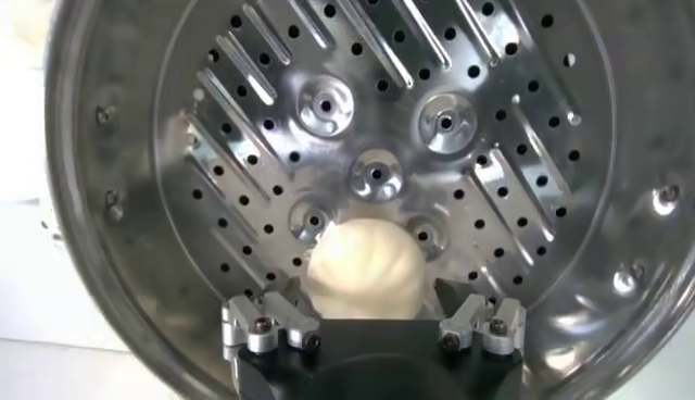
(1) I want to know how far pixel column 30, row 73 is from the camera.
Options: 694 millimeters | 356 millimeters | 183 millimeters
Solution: 356 millimeters
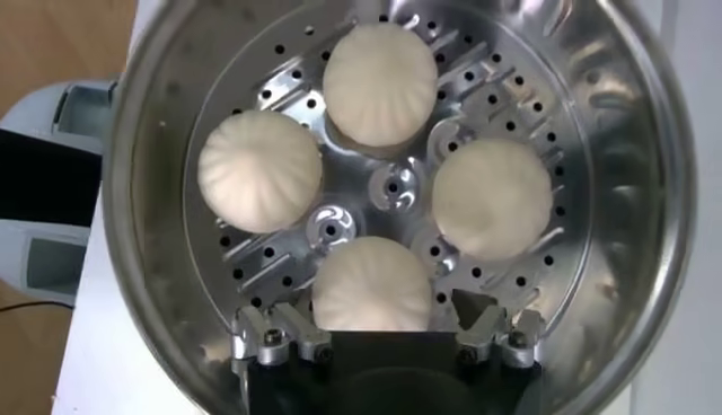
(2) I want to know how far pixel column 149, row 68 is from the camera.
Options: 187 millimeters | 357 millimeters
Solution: 187 millimeters
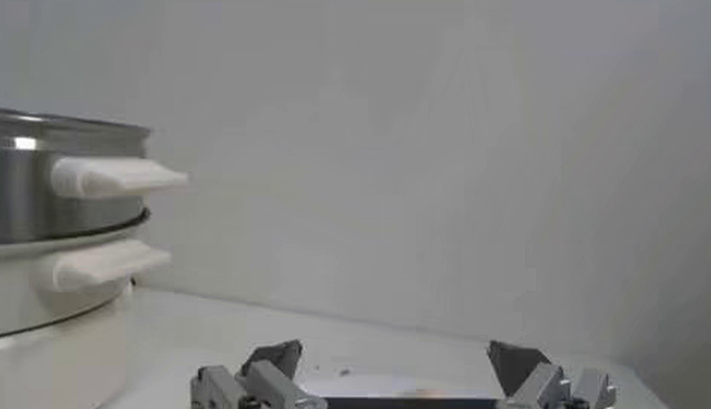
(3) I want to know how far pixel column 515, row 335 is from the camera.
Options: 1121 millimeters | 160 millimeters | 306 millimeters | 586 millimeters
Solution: 586 millimeters
